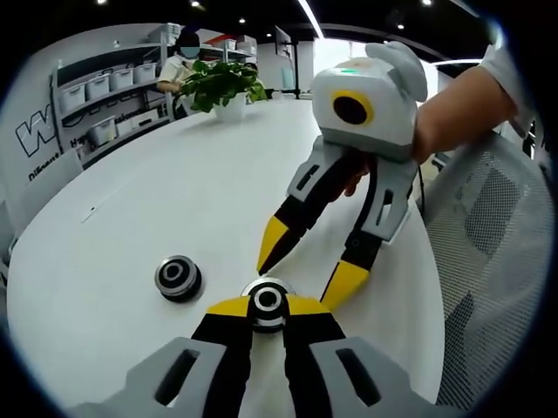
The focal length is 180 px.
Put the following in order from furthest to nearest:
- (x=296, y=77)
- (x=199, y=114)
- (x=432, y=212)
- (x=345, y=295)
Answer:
(x=296, y=77)
(x=199, y=114)
(x=432, y=212)
(x=345, y=295)

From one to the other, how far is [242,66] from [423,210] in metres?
0.80

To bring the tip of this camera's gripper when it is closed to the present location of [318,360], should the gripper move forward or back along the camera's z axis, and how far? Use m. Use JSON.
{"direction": "back", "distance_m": 0.070}

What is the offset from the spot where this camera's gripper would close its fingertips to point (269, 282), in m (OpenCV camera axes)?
(-0.008, -0.004, 0.020)

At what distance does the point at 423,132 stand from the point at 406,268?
13.8cm

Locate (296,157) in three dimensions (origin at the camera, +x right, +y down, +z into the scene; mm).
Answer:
(43, -112, 363)

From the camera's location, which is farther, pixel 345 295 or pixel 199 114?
pixel 199 114

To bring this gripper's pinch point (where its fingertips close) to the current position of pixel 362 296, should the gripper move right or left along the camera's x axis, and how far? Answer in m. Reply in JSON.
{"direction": "right", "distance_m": 0.073}

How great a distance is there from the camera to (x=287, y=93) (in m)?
1.77

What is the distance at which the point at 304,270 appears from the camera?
163mm

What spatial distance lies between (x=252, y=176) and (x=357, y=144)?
0.21 meters

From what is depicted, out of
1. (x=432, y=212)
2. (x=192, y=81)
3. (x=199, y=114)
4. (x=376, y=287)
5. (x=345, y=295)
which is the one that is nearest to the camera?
(x=345, y=295)

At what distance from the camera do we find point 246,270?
164 millimetres

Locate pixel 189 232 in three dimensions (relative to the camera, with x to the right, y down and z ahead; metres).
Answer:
(-0.103, 0.025, 0.203)

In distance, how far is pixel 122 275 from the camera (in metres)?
0.15

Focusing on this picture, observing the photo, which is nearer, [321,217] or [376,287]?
[376,287]

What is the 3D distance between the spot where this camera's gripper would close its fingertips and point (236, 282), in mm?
55

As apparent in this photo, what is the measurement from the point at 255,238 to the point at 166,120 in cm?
266.6

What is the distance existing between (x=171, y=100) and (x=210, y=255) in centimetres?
256.9

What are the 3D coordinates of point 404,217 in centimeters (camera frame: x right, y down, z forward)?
(8.5, 0.3, 10.1)

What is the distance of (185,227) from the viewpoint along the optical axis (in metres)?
0.21

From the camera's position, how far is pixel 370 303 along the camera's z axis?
0.430ft

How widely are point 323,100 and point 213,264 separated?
16.9 cm

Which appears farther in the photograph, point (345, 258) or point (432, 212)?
point (432, 212)

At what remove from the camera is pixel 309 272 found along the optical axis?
0.529 feet

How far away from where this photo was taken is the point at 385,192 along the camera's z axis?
0.11 m

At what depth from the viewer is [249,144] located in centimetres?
43.4
